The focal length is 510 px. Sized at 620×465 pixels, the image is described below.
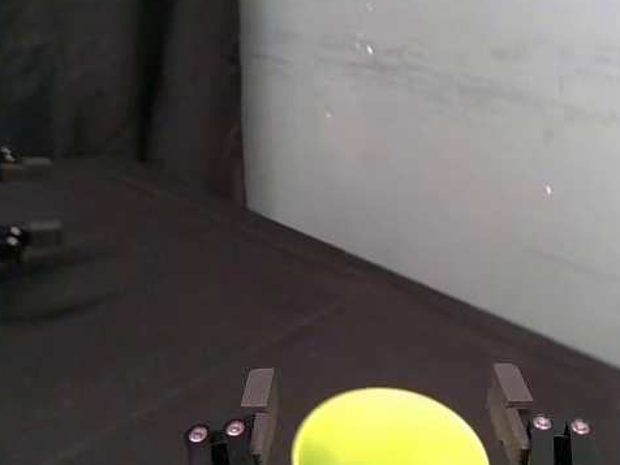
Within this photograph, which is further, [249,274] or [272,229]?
[272,229]

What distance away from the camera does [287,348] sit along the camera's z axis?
1.269 feet

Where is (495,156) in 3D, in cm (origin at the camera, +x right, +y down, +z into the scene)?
(24.8, -10.1, 67.7)

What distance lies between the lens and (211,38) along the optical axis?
2.848ft

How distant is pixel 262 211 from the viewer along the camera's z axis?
1101 millimetres

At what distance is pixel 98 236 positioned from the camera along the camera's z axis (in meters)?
0.575

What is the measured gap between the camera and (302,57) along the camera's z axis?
904 mm

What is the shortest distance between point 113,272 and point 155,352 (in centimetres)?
14.3

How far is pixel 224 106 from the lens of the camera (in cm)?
91.2

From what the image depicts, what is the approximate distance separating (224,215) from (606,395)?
455 millimetres

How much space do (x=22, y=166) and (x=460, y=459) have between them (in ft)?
1.259

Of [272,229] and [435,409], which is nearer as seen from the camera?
[435,409]

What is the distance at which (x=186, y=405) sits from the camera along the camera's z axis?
1.075 feet

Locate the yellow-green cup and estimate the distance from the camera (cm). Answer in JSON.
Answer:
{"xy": [391, 443], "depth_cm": 18.8}

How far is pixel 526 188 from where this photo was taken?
0.653 meters

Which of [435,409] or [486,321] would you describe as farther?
[486,321]

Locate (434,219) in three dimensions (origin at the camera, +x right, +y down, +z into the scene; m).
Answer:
(0.190, -0.019, 0.774)

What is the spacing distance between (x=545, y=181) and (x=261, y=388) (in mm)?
572
